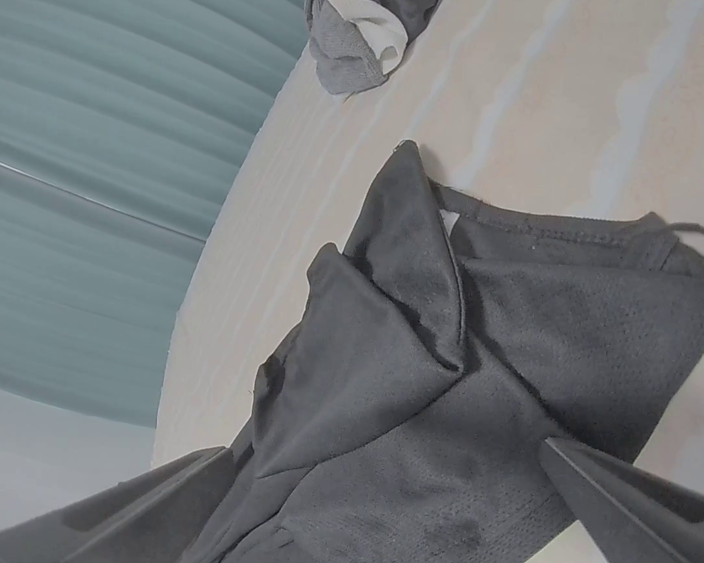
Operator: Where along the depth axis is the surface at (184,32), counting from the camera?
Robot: 113.6cm.
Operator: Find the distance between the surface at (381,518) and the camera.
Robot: 11.8cm.
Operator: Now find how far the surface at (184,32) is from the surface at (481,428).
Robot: 167.9cm.
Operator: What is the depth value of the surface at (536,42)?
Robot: 14.2cm.
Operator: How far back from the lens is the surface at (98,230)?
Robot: 145.9cm.
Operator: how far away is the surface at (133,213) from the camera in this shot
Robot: 148.0cm.
